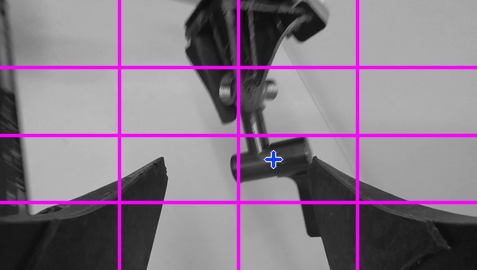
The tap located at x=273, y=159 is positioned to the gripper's right.
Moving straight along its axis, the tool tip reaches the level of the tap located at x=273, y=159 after 2.3 centimeters.
